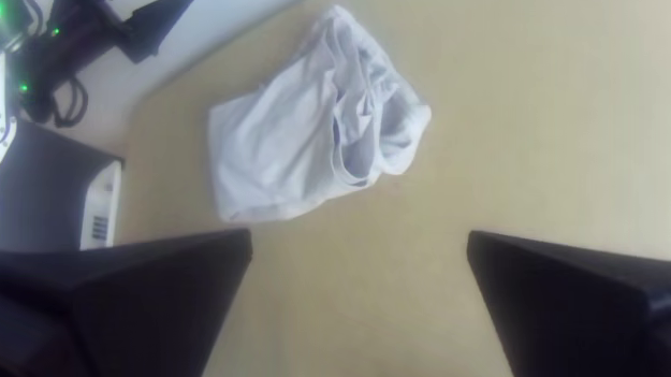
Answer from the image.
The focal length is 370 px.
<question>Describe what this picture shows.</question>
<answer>A crumpled white piece of fabric lies on a tan surface in front of two dark gripper fingers, with dark equipment showing small green lights at the upper left.</answer>
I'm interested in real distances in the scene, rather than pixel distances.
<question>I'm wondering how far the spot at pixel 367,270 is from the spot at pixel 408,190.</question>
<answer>0.092 meters</answer>
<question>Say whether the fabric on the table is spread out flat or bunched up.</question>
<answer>Bunched up</answer>
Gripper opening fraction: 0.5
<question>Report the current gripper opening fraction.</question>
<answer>The gripper opening fraction is 0.5.</answer>
